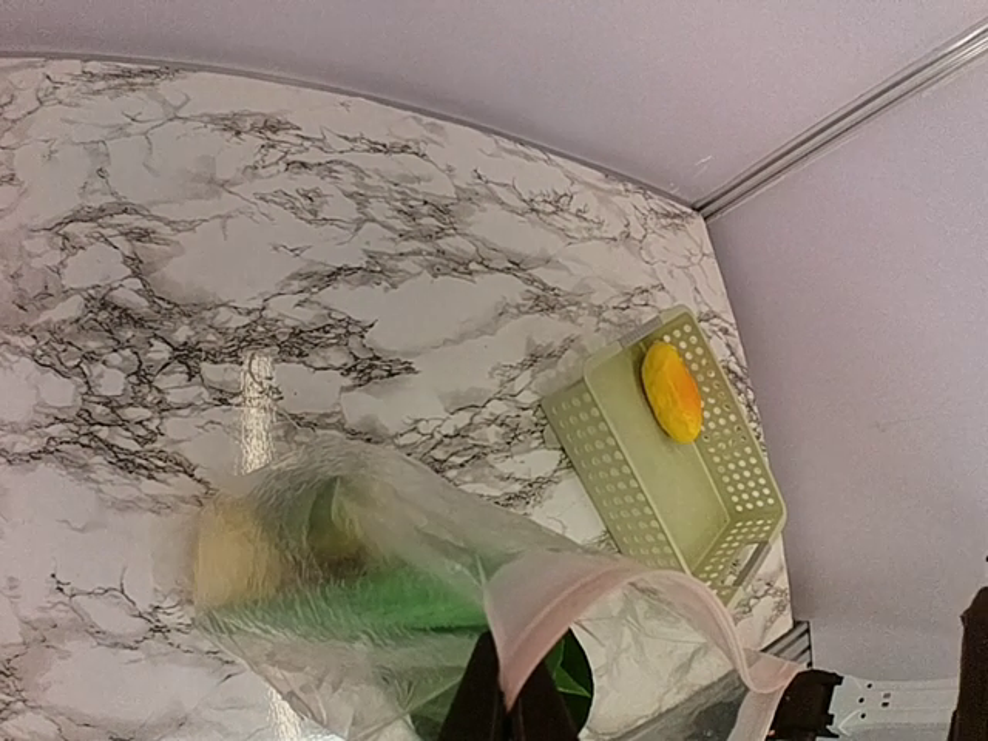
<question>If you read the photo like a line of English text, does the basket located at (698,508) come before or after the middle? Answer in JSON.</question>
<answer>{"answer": "after"}</answer>
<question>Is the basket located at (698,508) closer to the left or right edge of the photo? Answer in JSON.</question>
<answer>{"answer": "right"}</answer>
